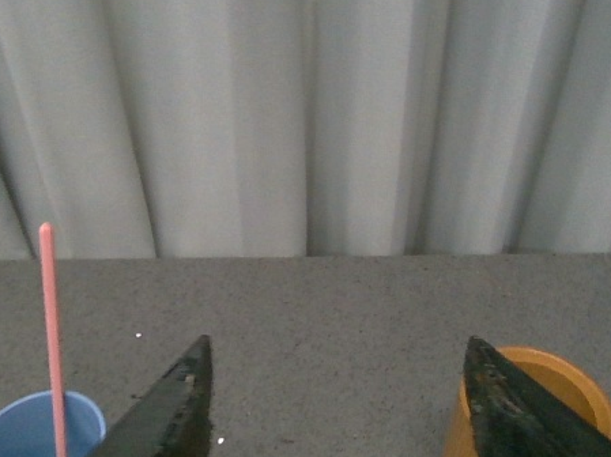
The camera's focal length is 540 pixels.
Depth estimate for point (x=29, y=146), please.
53.4cm
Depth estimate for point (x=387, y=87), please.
50.4cm
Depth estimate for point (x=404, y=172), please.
56.0cm
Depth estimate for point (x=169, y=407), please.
7.9cm
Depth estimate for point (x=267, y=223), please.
58.5cm
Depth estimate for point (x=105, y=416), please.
44.0cm
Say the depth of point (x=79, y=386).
46.5cm
